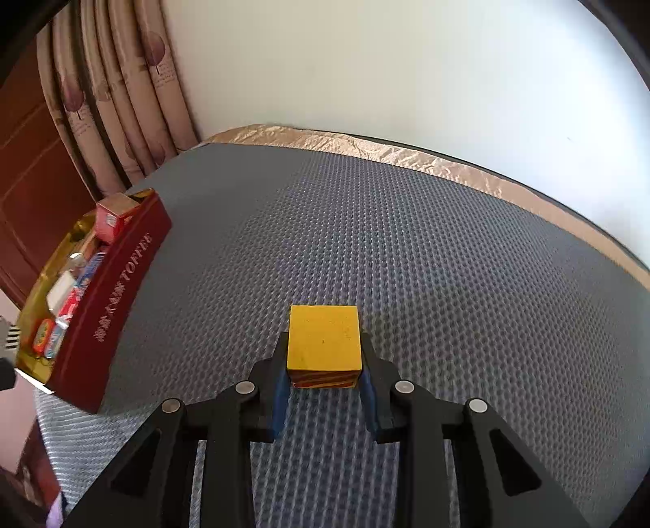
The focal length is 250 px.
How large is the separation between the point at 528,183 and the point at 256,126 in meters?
0.52

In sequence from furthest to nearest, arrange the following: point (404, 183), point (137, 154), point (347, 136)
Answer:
point (137, 154), point (347, 136), point (404, 183)

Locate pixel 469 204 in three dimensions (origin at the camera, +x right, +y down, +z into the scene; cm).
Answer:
(14.5, -7.0, 21.0)

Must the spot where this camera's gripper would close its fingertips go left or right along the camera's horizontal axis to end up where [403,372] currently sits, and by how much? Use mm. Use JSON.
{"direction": "right", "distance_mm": 43}

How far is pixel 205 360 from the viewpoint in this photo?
141 millimetres

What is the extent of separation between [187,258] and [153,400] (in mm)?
132

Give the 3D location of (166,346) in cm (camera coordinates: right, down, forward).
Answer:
(-11.3, 5.1, 14.9)

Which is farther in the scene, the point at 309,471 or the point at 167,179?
the point at 167,179

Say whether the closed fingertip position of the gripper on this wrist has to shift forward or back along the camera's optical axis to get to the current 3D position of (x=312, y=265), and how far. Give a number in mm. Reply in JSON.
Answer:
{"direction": "forward", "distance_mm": 55}

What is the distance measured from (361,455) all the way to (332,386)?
0.134 feet

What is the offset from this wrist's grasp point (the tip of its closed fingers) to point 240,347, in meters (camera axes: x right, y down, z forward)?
(-0.053, 0.009, 0.017)

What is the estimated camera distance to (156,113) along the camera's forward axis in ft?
1.74

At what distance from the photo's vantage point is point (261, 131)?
43.3 centimetres

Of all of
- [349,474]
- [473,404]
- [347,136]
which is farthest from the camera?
[347,136]

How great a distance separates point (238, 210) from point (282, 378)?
0.21 meters

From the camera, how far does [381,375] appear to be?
82 millimetres

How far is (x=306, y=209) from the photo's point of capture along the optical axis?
0.23 m

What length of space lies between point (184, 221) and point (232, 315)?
164 millimetres

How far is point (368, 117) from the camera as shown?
356 mm

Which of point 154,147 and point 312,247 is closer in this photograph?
point 312,247

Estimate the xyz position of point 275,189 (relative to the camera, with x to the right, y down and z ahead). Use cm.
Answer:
(-5.4, -9.5, 26.5)

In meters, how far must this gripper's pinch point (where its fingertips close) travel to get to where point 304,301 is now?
0.04

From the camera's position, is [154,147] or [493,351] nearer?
[493,351]

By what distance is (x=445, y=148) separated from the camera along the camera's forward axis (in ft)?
1.03

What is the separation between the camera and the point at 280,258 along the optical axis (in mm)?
192

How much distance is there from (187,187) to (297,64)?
0.30m

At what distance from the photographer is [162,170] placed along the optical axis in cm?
40.8
